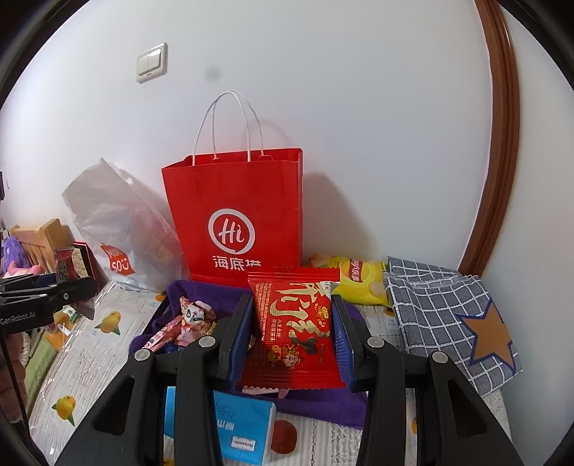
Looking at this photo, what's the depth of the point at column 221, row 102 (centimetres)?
35 centimetres
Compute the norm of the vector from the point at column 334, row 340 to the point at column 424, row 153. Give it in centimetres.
44 centimetres
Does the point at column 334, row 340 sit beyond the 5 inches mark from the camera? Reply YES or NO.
NO
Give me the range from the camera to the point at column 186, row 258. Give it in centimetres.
40 centimetres
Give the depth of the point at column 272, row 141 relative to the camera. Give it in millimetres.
389 millimetres
